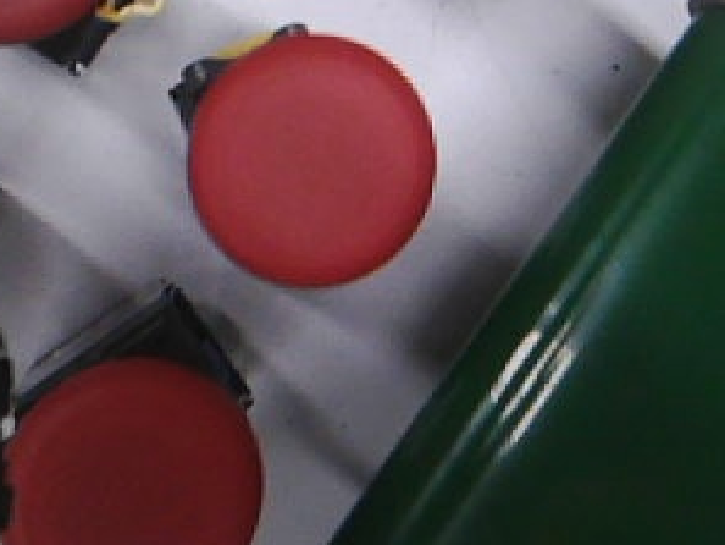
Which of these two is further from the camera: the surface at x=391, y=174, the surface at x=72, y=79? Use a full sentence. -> Of the surface at x=391, y=174 and the surface at x=72, y=79, the more remote from the camera is the surface at x=72, y=79.
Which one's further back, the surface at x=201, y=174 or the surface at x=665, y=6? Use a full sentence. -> Of the surface at x=201, y=174 and the surface at x=665, y=6, the one with the larger depth is the surface at x=665, y=6.
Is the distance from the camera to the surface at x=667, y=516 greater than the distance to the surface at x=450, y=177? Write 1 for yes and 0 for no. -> 0
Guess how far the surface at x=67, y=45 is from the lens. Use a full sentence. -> Seen from the camera, the surface at x=67, y=45 lies at a depth of 21.2 centimetres.
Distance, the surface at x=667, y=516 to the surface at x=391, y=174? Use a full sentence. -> Measured in 3D, the distance from the surface at x=667, y=516 to the surface at x=391, y=174 is 7.6 centimetres.
